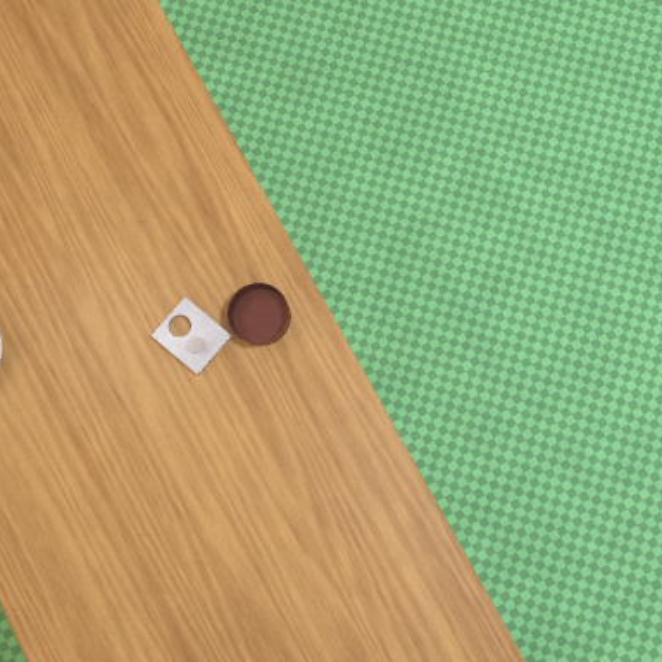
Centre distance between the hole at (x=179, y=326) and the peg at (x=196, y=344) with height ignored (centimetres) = 3.4
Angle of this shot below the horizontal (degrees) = 80
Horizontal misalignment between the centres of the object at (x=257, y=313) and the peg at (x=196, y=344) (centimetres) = 8.7
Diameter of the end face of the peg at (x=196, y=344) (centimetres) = 2.0
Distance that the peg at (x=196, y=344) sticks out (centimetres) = 0.9
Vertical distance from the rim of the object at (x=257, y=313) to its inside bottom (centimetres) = 2.7
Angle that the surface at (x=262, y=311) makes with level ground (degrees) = 0
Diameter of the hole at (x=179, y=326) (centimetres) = 2.9
